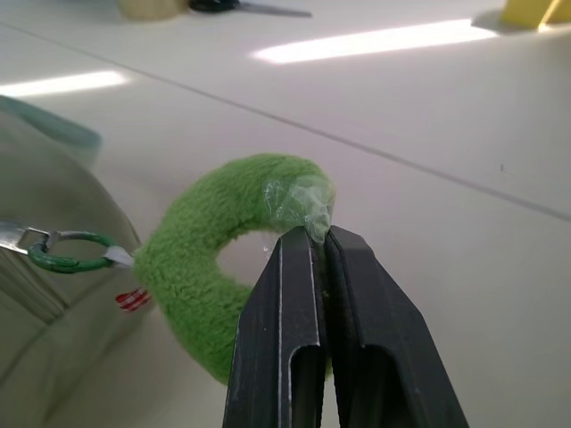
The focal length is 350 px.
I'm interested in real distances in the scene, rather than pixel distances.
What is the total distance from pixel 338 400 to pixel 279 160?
0.066 metres

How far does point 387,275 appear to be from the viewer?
0.232 feet

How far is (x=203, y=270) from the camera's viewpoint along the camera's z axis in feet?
0.322

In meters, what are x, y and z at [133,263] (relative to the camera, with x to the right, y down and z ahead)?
(-0.046, 0.016, 0.109)

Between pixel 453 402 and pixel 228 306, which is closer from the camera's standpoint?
pixel 453 402

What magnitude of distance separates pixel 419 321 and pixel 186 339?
5.8cm

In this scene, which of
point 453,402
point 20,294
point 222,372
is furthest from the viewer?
point 20,294

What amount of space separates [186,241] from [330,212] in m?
0.042

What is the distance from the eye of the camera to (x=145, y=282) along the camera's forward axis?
4.00 inches

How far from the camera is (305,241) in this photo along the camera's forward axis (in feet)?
0.270

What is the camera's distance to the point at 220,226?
10.5 cm

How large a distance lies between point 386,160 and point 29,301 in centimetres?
27.0

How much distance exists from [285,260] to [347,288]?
0.046ft

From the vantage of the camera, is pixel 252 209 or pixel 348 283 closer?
pixel 348 283

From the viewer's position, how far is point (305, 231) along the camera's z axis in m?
0.087

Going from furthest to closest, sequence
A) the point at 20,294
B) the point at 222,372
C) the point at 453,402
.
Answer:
the point at 20,294
the point at 222,372
the point at 453,402

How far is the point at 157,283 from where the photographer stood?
0.321ft

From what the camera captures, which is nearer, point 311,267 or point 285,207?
point 311,267

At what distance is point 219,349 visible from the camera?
8.5 centimetres

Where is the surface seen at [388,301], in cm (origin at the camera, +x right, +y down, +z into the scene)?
(2.0, 1.6, 6.5)

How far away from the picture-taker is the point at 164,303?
9.5 centimetres

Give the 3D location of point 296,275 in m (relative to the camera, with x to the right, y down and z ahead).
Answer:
(0.003, 0.012, 0.070)

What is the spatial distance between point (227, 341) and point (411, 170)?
0.258m
